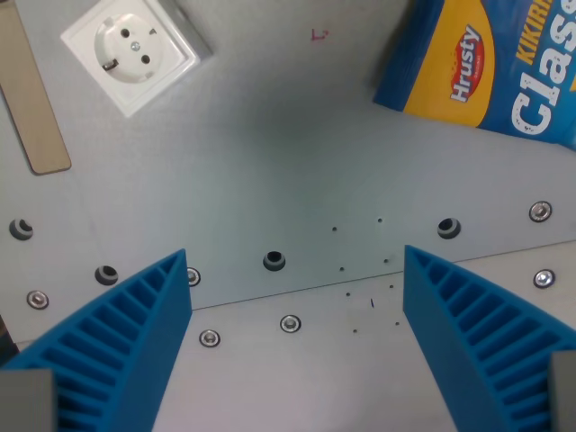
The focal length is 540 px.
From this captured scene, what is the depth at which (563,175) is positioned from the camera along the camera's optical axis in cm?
34.8

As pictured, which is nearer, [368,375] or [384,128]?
[384,128]

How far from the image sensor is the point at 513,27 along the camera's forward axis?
29.3cm

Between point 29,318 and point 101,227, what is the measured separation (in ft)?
0.297

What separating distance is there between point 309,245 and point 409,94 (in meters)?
0.119

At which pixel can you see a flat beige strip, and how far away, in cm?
(31, 100), 32.1 cm

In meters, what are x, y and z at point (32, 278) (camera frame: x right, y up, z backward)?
(-0.174, -0.038, -0.370)

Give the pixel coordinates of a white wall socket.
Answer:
(130,50)

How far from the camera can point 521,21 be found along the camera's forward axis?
0.957 ft

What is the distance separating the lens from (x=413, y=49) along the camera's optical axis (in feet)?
0.979

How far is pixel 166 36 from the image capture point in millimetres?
284

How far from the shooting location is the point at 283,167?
34.3 centimetres

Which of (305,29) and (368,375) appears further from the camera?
(368,375)

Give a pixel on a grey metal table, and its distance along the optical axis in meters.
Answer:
(271, 163), 0.341 meters

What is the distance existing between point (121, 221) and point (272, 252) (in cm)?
10.1

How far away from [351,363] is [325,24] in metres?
0.240

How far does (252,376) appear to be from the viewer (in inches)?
16.19

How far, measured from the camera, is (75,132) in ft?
1.083

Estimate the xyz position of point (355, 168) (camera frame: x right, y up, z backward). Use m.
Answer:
(0.041, 0.034, -0.344)
